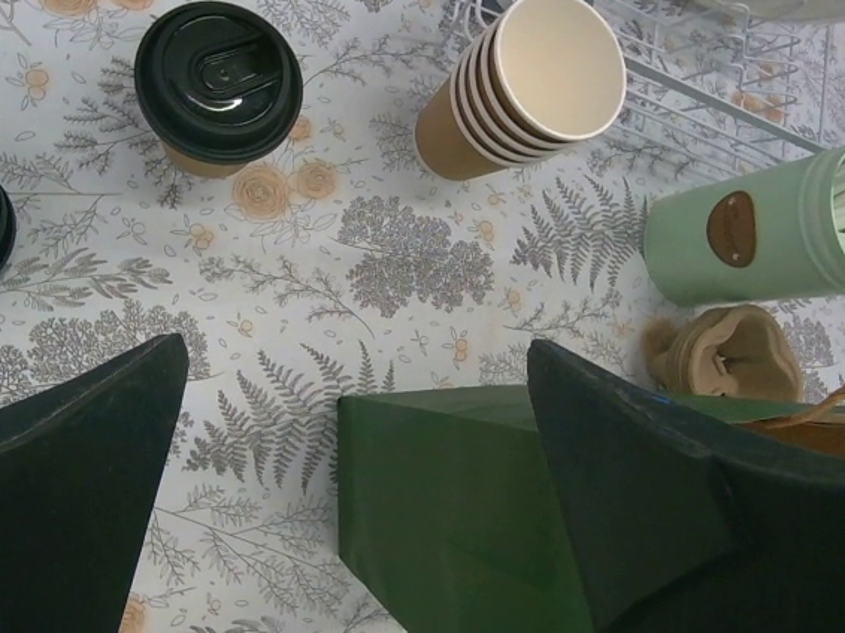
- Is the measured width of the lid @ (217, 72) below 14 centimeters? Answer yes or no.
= yes
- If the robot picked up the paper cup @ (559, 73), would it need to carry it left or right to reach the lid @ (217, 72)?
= left
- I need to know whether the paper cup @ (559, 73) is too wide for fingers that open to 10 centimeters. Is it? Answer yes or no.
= no
